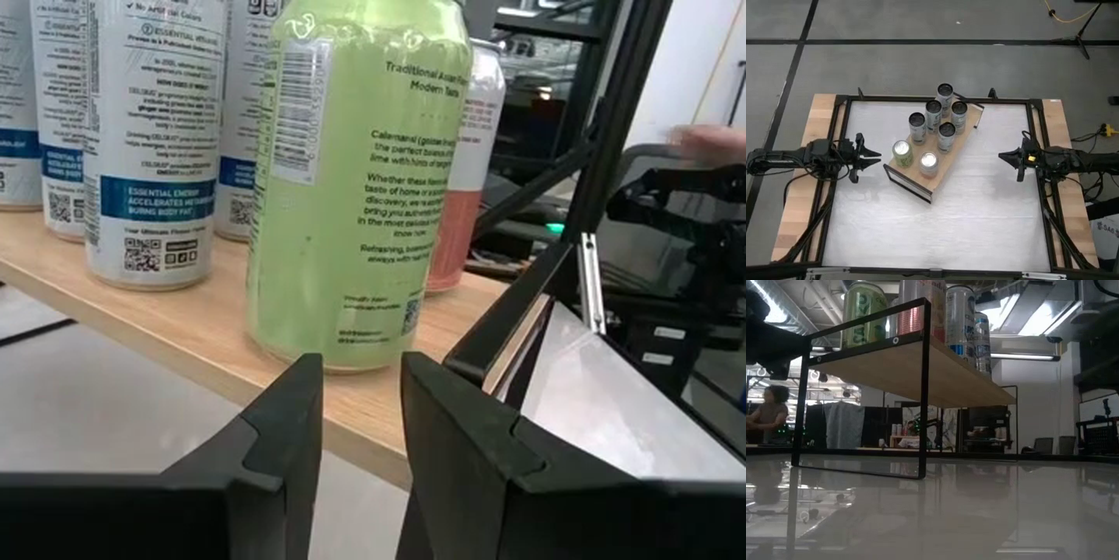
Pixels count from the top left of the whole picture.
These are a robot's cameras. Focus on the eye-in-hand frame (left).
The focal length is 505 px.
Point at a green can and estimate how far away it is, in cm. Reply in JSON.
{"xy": [353, 172], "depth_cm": 14.3}
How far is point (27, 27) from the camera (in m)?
0.276
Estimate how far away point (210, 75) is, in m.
0.203
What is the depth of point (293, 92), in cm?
14.3
